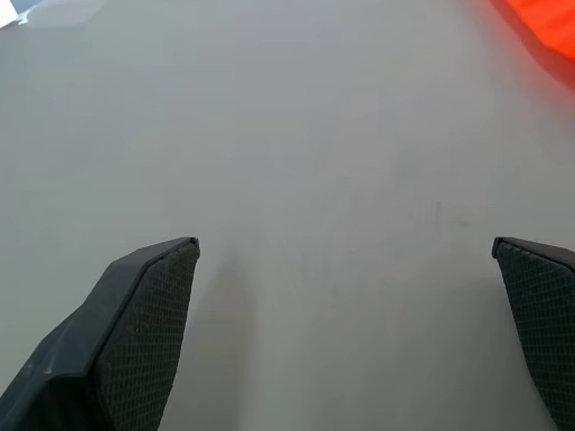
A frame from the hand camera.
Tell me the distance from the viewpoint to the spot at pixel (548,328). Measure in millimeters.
75 millimeters
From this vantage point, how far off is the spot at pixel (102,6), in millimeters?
299 millimeters
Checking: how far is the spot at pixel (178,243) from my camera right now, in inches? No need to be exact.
4 inches
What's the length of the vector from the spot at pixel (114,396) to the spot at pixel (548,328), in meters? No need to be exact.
0.07 meters
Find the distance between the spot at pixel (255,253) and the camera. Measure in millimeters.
119 millimeters
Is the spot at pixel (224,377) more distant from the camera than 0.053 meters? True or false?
true
